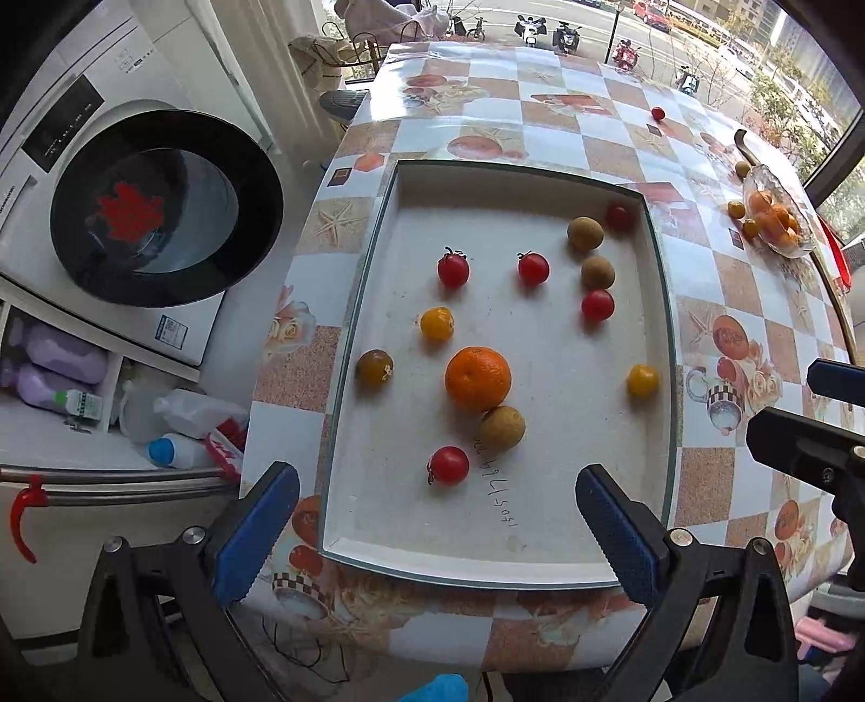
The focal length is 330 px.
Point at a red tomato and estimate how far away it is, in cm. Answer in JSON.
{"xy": [448, 464], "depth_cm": 18.6}
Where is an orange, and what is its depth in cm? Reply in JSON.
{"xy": [479, 371], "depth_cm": 18.5}
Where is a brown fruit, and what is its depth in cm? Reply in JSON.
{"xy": [596, 274], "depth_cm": 21.0}
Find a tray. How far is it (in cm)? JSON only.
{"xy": [508, 527], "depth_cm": 19.1}
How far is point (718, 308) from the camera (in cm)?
21.8
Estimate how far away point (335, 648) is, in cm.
18.6
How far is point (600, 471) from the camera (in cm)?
9.7
